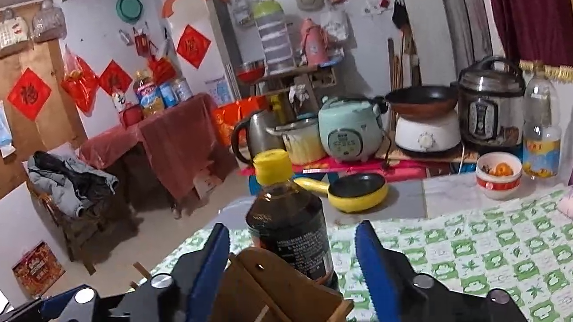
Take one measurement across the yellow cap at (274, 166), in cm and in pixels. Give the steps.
Physical size ≈ 3.3 cm
Edge pixels: (255, 171), (290, 162)
Size in pixels = √((290 − 255)² + (171 − 162)²) = 36 px
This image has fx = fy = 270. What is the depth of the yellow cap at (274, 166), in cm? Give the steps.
Depth = focal length × physical size / size in pixels = 270 × 3.3 / 36 = 24.8 cm
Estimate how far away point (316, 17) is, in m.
2.148
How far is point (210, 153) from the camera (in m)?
2.177
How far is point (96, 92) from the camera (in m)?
2.044
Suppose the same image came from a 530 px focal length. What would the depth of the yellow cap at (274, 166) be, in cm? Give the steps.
Depth = focal length × physical size / size in pixels = 530 × 3.3 / 36 = 48.6 cm
